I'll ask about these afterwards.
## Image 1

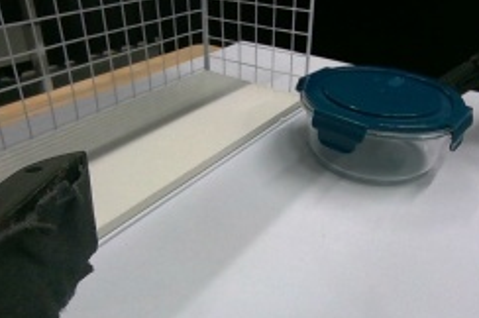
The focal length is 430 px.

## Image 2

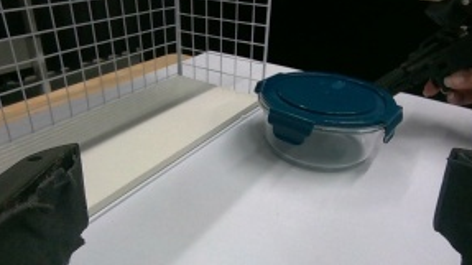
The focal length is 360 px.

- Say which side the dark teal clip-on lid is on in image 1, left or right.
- right
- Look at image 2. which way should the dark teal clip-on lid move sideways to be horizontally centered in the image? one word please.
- left
